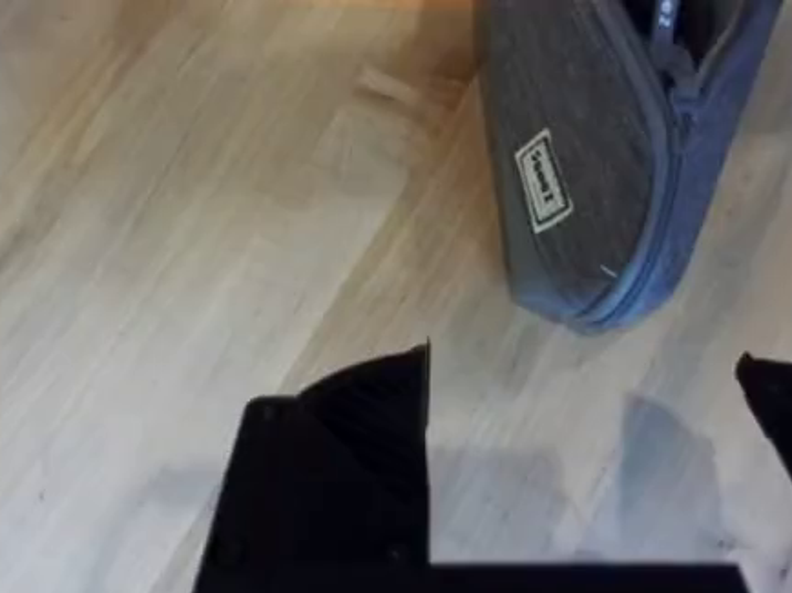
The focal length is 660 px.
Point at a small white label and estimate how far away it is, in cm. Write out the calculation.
Pixel: (552, 207)
Edges: (533, 139), (555, 226)
Apparent span = √((555 − 533)² + (226 − 139)²) = 90 px
Actual span ≈ 3.8 cm
Distance from the camera = focal length × actual span / apparent span = 660 × 3.8 / 90 = 27.9 cm
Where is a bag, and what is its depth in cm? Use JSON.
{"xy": [615, 79], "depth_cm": 22.7}
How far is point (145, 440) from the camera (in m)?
0.28
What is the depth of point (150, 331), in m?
0.29
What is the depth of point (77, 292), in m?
0.29
